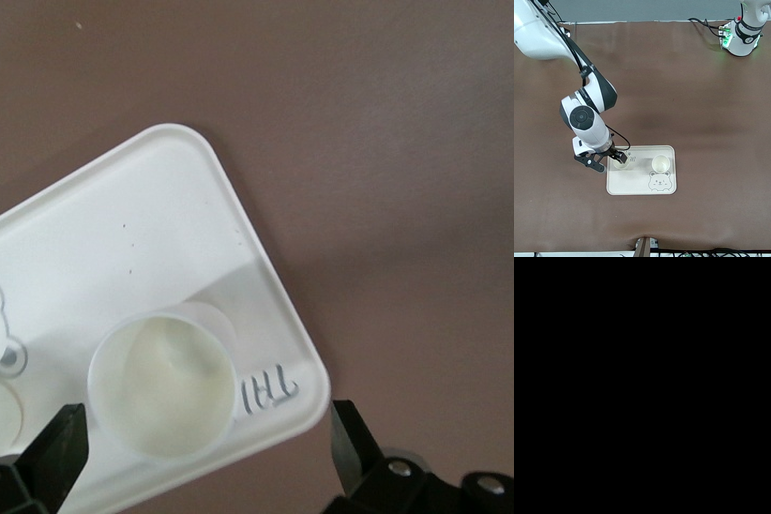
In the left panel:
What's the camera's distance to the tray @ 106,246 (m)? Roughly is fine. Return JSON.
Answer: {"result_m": 0.28}
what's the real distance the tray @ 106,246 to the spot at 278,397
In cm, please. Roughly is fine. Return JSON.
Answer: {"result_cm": 16}
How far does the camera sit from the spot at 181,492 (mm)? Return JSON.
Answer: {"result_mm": 295}
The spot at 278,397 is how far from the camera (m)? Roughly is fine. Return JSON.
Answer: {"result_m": 0.28}
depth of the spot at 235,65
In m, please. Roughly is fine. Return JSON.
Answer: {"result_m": 0.27}
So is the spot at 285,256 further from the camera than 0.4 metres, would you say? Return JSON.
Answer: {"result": false}
